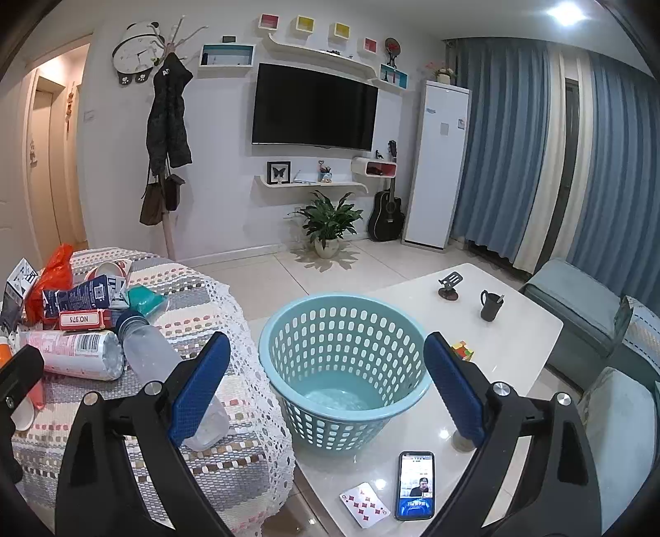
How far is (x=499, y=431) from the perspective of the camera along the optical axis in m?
0.049

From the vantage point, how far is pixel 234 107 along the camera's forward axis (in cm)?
143.3

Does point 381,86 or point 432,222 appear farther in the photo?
point 432,222

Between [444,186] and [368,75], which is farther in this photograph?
[444,186]

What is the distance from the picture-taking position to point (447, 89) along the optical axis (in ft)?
5.809

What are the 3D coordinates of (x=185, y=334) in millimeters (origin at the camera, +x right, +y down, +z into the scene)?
(-164, 75, 249)

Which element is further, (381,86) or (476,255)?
(476,255)

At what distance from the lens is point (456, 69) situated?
1.965 meters

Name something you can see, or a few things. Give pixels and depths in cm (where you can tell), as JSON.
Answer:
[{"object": "small stand", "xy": [450, 287], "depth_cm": 95.3}, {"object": "black mug", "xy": [491, 306], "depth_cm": 81.4}, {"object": "white low table", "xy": [516, 343], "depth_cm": 71.7}, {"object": "puzzle cube", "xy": [462, 350]}, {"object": "grey sofa", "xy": [578, 310]}, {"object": "phone", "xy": [416, 485]}]

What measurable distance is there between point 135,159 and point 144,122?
10.12 inches

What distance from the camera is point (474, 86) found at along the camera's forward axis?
6.176 ft

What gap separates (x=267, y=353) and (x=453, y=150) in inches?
96.21

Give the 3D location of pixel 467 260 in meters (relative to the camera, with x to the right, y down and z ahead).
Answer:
(1.426, -0.088, 2.363)

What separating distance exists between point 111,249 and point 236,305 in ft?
1.149

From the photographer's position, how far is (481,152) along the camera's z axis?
2116 millimetres

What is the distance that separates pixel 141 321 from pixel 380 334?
409 millimetres

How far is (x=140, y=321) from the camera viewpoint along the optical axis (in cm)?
19.8

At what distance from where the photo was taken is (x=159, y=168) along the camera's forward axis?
1040 millimetres
